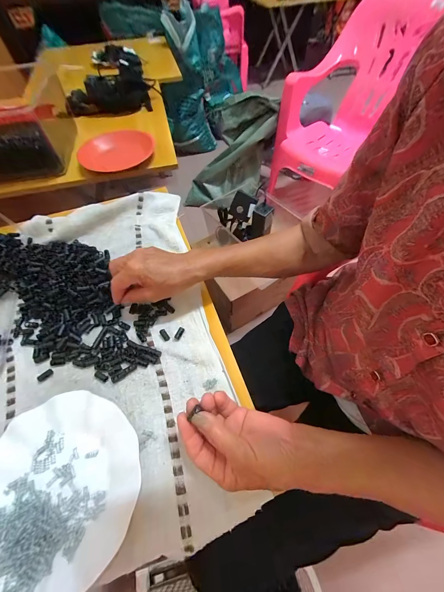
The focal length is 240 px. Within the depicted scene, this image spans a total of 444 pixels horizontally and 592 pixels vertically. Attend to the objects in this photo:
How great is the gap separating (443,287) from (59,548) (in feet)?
1.437

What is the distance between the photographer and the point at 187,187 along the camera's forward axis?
1618 millimetres

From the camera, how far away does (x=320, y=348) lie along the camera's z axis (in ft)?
1.228

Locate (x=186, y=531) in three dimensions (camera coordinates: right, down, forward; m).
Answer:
(-0.038, 0.248, 0.250)

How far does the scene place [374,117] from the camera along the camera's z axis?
100.9 cm

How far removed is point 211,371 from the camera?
1.095ft

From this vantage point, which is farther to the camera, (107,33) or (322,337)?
(107,33)

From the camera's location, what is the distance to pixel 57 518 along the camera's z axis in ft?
0.837

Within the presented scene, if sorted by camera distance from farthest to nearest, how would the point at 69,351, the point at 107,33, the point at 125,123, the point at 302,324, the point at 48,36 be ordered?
1. the point at 107,33
2. the point at 48,36
3. the point at 125,123
4. the point at 302,324
5. the point at 69,351

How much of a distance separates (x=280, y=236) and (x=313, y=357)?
201 millimetres

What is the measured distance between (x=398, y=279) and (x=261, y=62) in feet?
8.888

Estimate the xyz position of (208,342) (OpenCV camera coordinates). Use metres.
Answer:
(-0.021, 0.070, 0.356)

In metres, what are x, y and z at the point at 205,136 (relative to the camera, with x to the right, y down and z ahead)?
(-0.105, -1.009, 1.498)

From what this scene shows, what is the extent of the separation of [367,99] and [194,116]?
879mm

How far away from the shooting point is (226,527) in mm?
257

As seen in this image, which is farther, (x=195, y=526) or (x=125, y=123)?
(x=125, y=123)

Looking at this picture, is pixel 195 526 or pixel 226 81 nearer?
pixel 195 526

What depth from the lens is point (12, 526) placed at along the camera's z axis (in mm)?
249

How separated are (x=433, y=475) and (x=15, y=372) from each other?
1.726 ft

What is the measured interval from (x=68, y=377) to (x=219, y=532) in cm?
26.9

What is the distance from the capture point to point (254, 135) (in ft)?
3.406

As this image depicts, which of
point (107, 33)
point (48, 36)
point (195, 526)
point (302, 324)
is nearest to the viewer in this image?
point (195, 526)

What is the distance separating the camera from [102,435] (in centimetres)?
29.1
